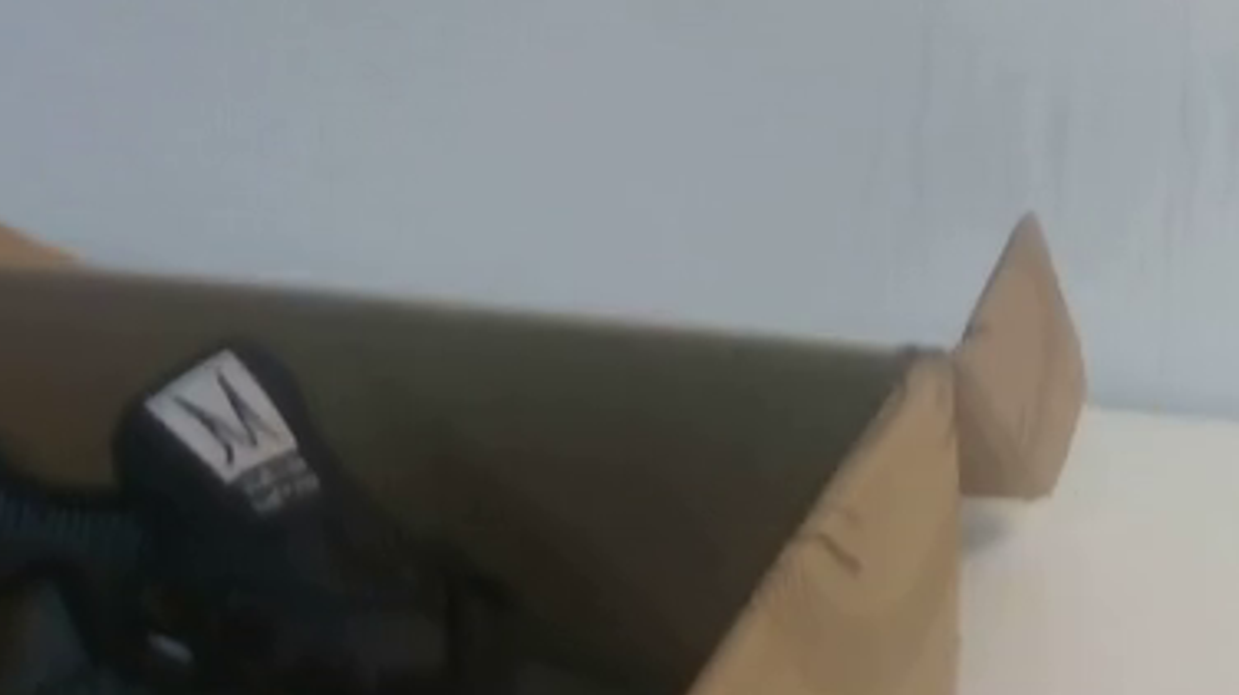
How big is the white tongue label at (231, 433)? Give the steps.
Actual size ≈ 2.7 cm
Edges: (187, 374), (258, 469)
Size in the image = √((258 - 187)² + (469 - 374)²) = 119 px
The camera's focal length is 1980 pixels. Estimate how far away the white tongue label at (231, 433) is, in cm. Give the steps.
Distance from the camera = focal length · actual size / size in the image = 1980 · 2.7 / 119 = 44.9 cm
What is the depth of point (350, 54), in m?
0.801
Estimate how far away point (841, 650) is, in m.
0.379
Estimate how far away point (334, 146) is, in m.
0.823
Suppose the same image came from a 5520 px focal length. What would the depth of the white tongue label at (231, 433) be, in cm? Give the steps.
Distance from the camera = focal length · actual size / size in the image = 5520 · 2.7 / 119 = 125.2 cm
